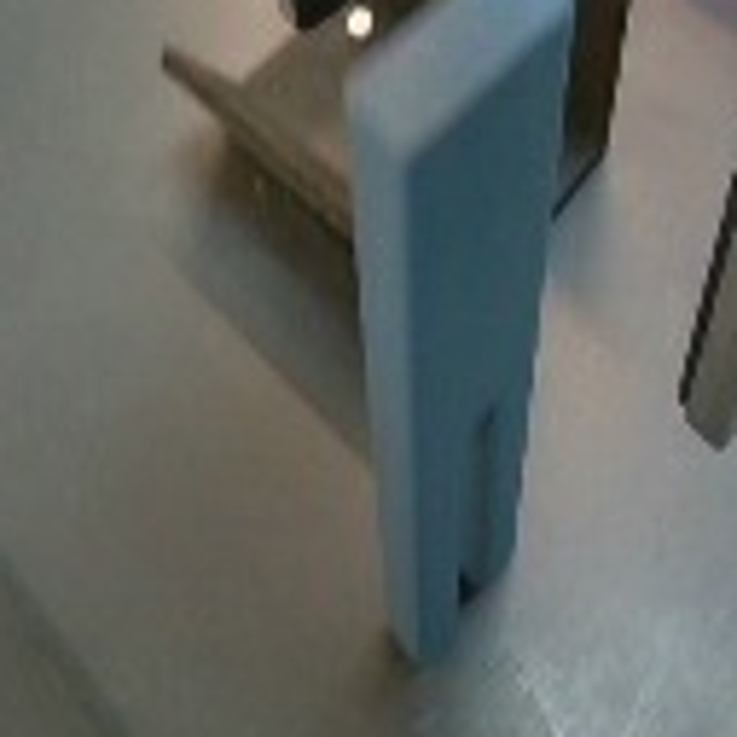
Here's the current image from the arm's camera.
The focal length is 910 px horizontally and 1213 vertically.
For this image, determine the depth of the spot at pixel (281, 356). Round it. Answer in a sentence. It's about 30 centimeters away.
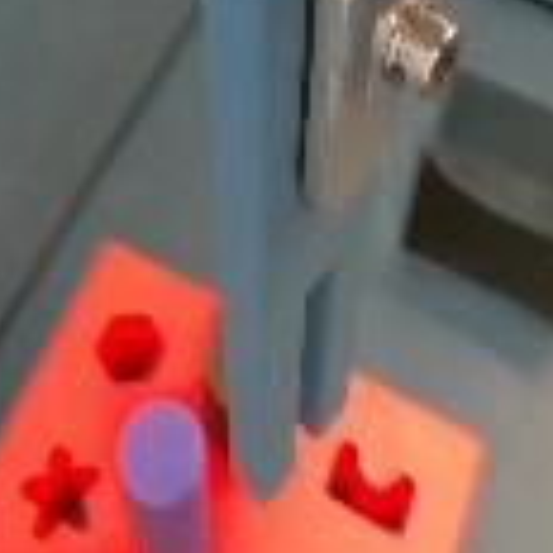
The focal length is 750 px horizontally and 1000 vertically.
For this image, determine the depth of the spot at pixel (436, 469). Round it. Answer in a sentence. It's about 39 centimeters away.
